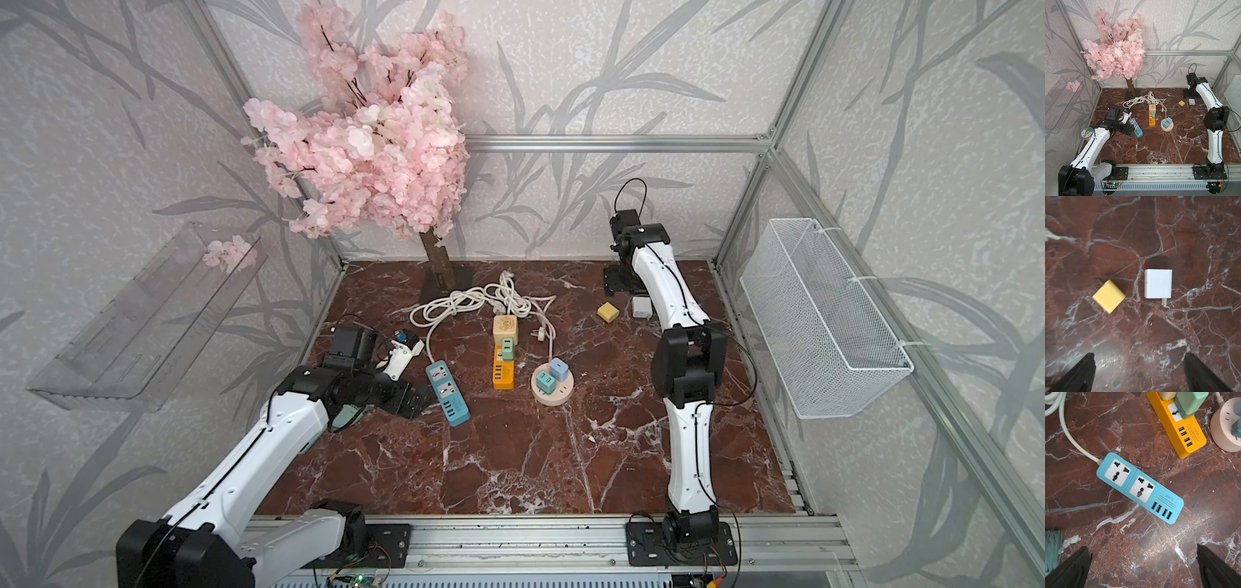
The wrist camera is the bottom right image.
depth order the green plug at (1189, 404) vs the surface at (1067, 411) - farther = surface at (1067, 411)
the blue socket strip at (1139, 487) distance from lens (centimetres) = 19.0
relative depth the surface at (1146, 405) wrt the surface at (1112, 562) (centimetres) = 3.1
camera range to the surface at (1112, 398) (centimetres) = 22.7
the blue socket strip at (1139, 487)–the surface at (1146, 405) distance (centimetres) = 17.1
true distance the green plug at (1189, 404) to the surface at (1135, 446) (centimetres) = 11.4
